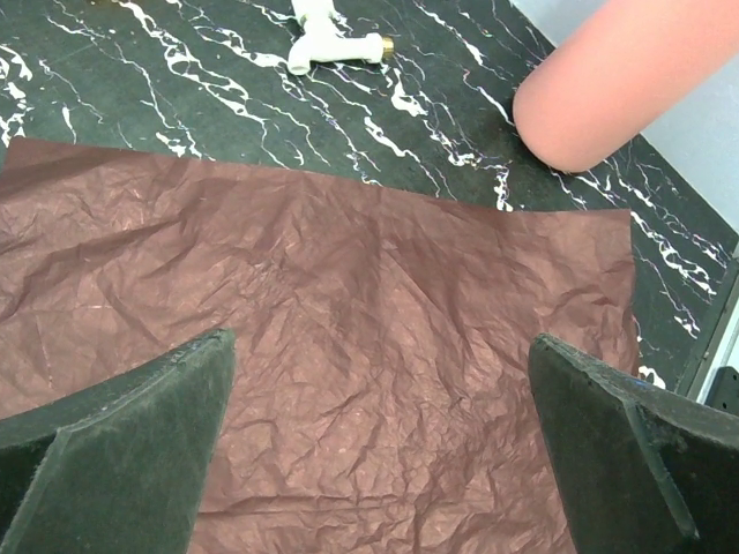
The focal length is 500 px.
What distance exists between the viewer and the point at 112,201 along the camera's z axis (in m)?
0.382

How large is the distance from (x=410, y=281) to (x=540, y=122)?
221 mm

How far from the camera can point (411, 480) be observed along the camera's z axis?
0.395 meters

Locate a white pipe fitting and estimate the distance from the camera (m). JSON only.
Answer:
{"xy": [328, 35], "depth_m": 0.468}

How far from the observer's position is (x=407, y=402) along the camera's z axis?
0.413m

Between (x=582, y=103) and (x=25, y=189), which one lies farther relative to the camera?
(x=582, y=103)

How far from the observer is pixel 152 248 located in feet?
1.262

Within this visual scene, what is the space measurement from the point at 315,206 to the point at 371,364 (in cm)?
14.4

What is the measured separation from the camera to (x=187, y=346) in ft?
0.416

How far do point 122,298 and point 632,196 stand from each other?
0.545m

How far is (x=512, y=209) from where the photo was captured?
0.511 m

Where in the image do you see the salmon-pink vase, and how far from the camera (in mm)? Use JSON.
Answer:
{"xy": [622, 81], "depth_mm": 429}

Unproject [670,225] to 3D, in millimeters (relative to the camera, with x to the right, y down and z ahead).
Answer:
(364, -62, 586)

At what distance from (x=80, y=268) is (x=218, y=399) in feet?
0.920

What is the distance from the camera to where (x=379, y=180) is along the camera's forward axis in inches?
18.45

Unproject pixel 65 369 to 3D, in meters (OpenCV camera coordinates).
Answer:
(-0.206, 0.063, 0.343)

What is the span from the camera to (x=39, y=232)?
35.9cm

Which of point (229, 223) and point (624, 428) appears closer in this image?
point (624, 428)

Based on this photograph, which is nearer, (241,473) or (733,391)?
(241,473)
